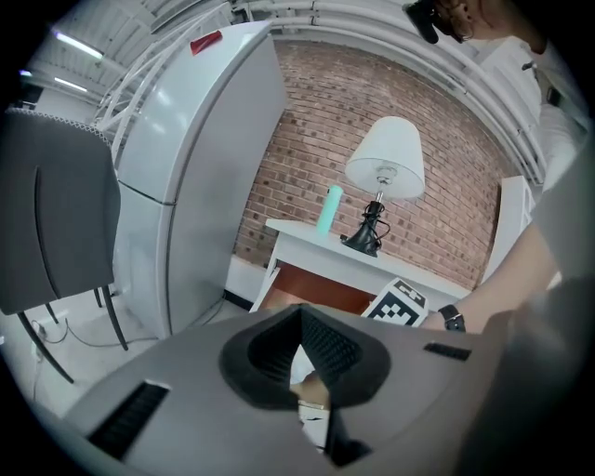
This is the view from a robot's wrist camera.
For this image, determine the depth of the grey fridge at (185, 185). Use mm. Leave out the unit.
368

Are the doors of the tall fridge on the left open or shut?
The fridge doors are shut.

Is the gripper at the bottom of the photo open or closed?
Slightly open

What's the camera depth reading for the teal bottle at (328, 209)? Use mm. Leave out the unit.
634

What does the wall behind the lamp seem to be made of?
Brick

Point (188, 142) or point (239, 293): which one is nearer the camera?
point (188, 142)

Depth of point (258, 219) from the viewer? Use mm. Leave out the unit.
900

